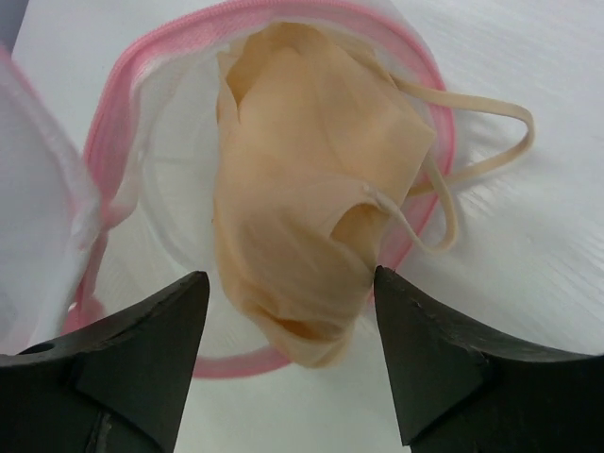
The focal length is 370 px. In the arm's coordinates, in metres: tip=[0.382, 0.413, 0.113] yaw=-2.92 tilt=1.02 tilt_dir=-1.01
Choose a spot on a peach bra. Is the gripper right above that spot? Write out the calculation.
Peach bra: pixel (302, 188)
Where the gripper would land: (290, 277)
Gap right in the image ~ 0.008 m
Gap up in the image ~ 0.035 m
Image right, in the arm's axes = (cos(yaw), sin(yaw)) = (cos(-2.92), sin(-2.92)) = (-0.976, -0.220)
Image up, in the arm's axes = (-sin(yaw), cos(yaw)) = (0.220, -0.976)
Move = gap right * image right + gap up * image up = 0.008 * (-0.976, -0.220) + 0.035 * (0.220, -0.976) = (0.000, -0.036) m
Goal = tip + move = (0.382, 0.413) + (0.000, -0.036) = (0.382, 0.377) m
Distance to move = sqrt(0.000**2 + (-0.036)**2) = 0.036 m
Lined up (within 0.02 m)? 0.036 >= 0.02, so no
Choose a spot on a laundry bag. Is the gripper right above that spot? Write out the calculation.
Laundry bag: pixel (142, 188)
Where the gripper would land: (290, 277)
Gap right in the image ~ -0.188 m
Gap up in the image ~ 0.064 m
Image right, in the arm's axes = (cos(yaw), sin(yaw)) = (cos(-2.92), sin(-2.92)) = (-0.976, -0.220)
Image up, in the arm's axes = (-sin(yaw), cos(yaw)) = (0.220, -0.976)
Move = gap right * image right + gap up * image up = -0.188 * (-0.976, -0.220) + 0.064 * (0.220, -0.976) = (0.198, -0.021) m
Goal = tip + move = (0.382, 0.413) + (0.198, -0.021) = (0.580, 0.392) m
Distance to move = sqrt(0.198**2 + (-0.021)**2) = 0.199 m
Lined up (within 0.02 m)? 0.199 >= 0.02, so no
